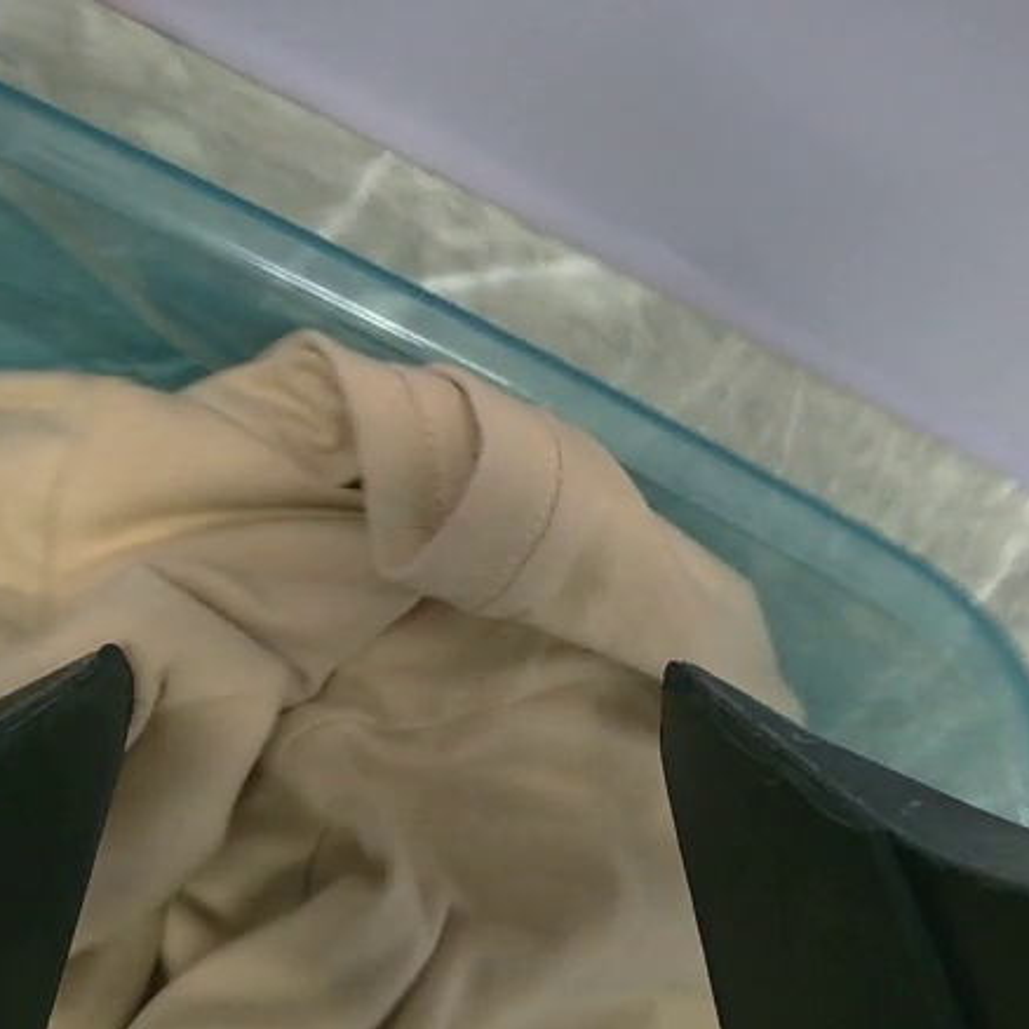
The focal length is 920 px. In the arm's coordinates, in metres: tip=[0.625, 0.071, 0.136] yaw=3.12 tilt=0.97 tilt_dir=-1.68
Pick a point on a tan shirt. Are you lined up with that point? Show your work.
Tan shirt: at (388, 799)
Spot straight below the gripper: (374, 672)
Gap right in the image ≈ 0.004 m
Gap up in the image ≈ -0.025 m
Image right, in the arm's axes = (cos(yaw), sin(yaw)) = (cos(3.12), sin(3.12)) = (-1.000, 0.022)
Image up, in the arm's axes = (-sin(yaw), cos(yaw)) = (-0.022, -1.000)
Move = gap right * image right + gap up * image up = 0.004 * (-1.000, 0.022) + (-0.025) * (-0.022, -1.000) = (-0.003, 0.025) m
Goal = tip + move = (0.625, 0.071) + (-0.003, 0.025) = (0.622, 0.096) m
Length of the move = sqrt((-0.003)^2 + 0.025^2) = 0.025 m
Lined up (within 0.02 m)? 0.025 >= 0.02, so no
